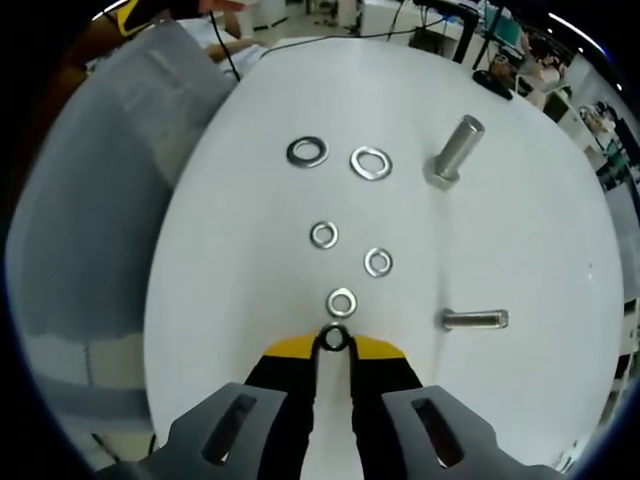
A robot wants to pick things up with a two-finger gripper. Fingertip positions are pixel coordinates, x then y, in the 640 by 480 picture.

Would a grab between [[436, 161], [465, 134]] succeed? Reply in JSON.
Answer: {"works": true}

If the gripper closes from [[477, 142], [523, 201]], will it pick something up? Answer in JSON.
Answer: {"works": false, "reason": "misses"}

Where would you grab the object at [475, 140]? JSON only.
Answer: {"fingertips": [[434, 135], [477, 168]]}

